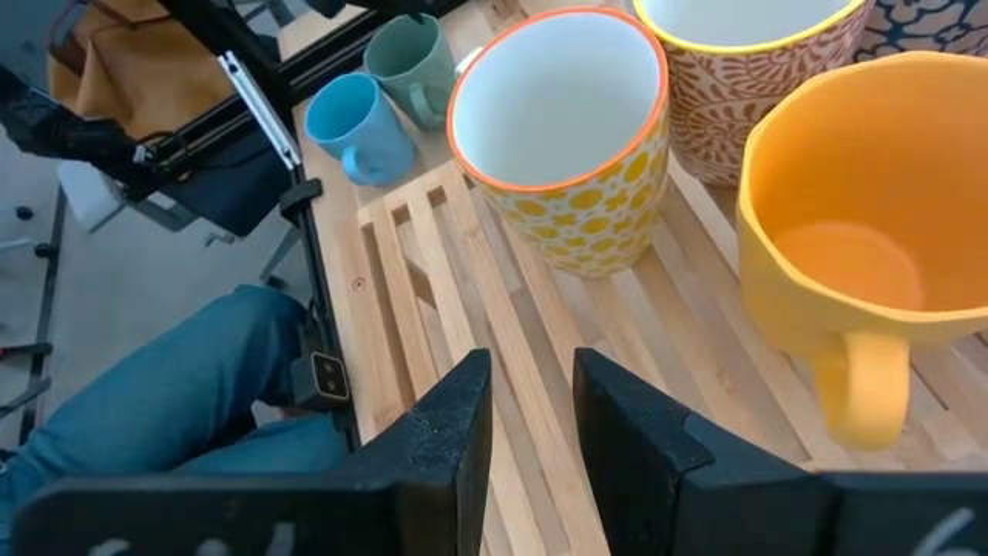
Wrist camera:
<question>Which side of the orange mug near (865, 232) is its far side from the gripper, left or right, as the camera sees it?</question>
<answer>right</answer>
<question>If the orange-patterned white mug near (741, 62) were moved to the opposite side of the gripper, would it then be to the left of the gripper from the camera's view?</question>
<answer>yes</answer>
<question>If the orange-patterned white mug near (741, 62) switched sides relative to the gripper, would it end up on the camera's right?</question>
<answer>no</answer>
